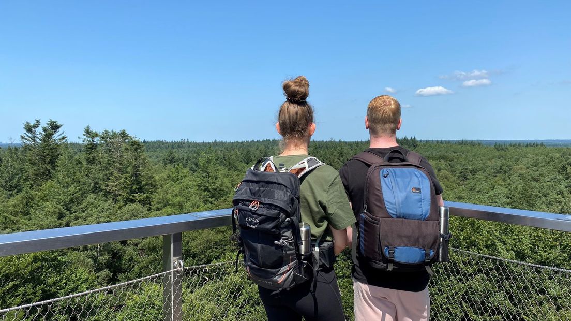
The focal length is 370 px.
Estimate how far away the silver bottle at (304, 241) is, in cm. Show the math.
Endpoints: (304, 222), (305, 256)
Actual size ≈ 15.6 cm
Size in pixels = √((305 − 304)² + (256 − 222)²) = 34 px
Distance from the camera = focal length × actual size / size in pixels = 370 × 15.6 / 34 = 169.8 cm
